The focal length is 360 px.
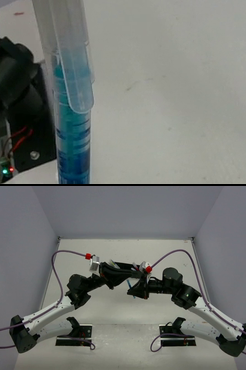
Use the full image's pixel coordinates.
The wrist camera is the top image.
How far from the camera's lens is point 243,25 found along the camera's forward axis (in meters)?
0.581

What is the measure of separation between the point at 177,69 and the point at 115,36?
0.136m

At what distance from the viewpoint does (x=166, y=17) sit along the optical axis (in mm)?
631

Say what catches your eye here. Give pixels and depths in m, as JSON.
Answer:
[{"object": "white table", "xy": [238, 102], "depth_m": 0.504}]

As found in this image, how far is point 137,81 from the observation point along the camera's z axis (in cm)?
56.7

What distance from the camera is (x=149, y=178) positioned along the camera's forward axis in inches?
18.36

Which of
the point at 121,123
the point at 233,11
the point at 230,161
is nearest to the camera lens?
the point at 230,161

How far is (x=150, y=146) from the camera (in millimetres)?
495

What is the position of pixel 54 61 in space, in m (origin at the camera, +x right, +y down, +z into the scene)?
(-0.016, -0.007, 0.085)

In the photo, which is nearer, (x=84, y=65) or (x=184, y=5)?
(x=84, y=65)

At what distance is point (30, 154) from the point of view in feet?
1.710

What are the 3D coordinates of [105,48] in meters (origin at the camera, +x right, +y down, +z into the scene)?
(-0.032, -0.073, 0.625)

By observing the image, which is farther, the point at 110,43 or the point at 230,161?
the point at 110,43

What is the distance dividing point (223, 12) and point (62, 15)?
0.564 meters

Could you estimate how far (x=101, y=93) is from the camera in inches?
22.45

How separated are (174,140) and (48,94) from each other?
0.221 m

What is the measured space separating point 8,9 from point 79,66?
0.713 meters

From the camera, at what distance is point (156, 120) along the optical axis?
0.517 meters
